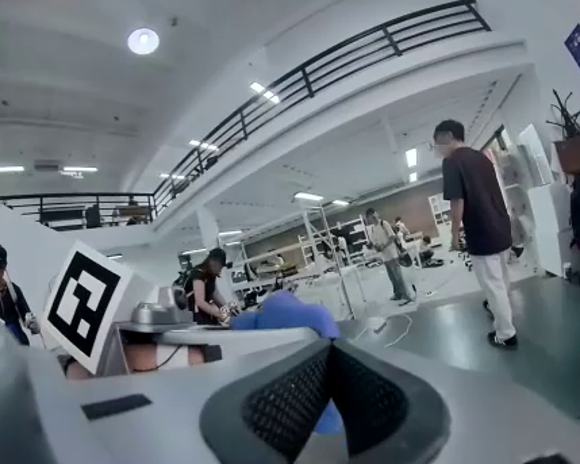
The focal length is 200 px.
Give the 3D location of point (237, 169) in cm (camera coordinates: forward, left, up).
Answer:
(317.5, 83.5, 95.8)

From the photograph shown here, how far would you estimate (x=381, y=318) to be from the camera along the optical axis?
2.09 meters

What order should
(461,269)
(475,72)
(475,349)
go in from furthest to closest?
(461,269), (475,72), (475,349)

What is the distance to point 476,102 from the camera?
2124 millimetres

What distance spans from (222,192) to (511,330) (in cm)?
407.0

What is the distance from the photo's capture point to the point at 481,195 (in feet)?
3.12

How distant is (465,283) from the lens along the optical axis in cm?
238.8

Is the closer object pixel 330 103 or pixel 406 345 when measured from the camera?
pixel 406 345

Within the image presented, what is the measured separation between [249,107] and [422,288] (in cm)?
439.3

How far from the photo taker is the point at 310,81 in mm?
2563

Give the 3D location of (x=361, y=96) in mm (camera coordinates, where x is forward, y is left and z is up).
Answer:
(2007, -748, 1570)

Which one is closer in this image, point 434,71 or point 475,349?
point 475,349

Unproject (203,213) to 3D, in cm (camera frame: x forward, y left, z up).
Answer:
(390.5, 165.3, 36.0)

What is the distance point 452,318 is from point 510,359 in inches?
35.44

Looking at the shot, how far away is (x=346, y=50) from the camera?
2264mm

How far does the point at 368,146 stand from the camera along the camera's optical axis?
3.48m

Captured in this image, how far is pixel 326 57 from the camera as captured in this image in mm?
2441

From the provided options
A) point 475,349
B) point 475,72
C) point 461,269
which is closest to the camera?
point 475,349

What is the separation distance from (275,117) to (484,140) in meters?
4.47

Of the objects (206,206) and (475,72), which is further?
(206,206)

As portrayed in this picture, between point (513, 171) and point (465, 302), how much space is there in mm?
1860

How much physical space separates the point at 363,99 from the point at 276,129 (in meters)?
1.15

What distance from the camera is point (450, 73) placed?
4.646 feet
